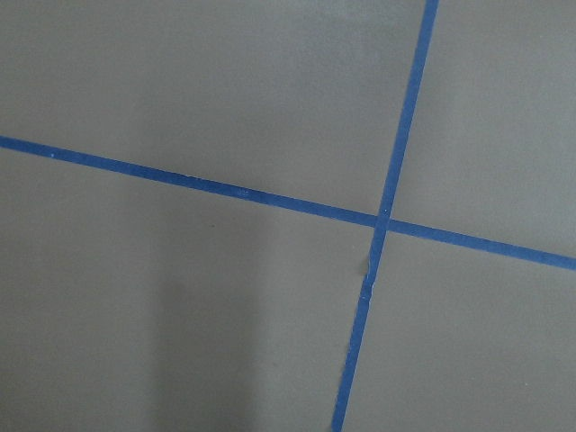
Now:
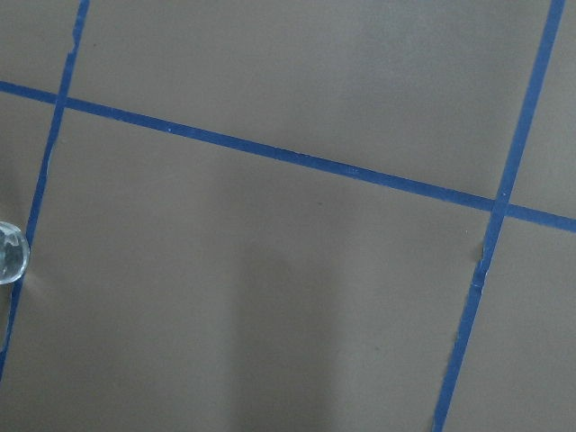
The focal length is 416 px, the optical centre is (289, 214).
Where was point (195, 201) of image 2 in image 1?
[84, 228]
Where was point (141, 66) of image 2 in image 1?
[19, 88]
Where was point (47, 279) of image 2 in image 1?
out of view
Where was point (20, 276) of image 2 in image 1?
out of view
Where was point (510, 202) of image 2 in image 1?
[391, 217]
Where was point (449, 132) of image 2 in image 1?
[333, 153]
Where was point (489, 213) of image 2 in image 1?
[372, 229]
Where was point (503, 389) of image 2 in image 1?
[393, 393]
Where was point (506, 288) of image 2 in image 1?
[391, 298]
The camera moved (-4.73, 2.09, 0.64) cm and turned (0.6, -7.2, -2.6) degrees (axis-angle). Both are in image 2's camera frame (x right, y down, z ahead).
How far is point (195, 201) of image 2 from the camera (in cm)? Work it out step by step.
In image 1: (84, 228)
Lens distortion: small
With the camera's turn undone = (84, 228) rotated by (-0.6, 7.2, 2.6) degrees = (145, 224)
Disparity in x = 145 − 195 = -50 px
Pixels from centre = 145 − 289 = -144 px
Depth = (focal length × move right − pixels from centre × move ahead) ÷ disparity = (416 × (-4.73) − (-144) × 0.64) ÷ (-50) = (-1967.68 − (-92.16)) ÷ (-50) = -1875.52 ÷ (-50) = 37.5 cm
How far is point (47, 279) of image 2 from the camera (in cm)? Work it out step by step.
In image 1: out of view, so can't triangulate
Depth ≈ 39.7 cm
